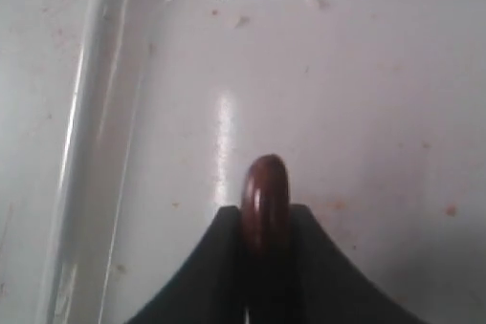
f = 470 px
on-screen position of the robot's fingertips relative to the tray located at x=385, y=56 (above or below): below
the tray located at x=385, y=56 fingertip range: 6.7 centimetres
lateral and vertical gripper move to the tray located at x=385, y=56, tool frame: 3.6 centimetres right; 4.6 centimetres up
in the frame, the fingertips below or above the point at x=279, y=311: above
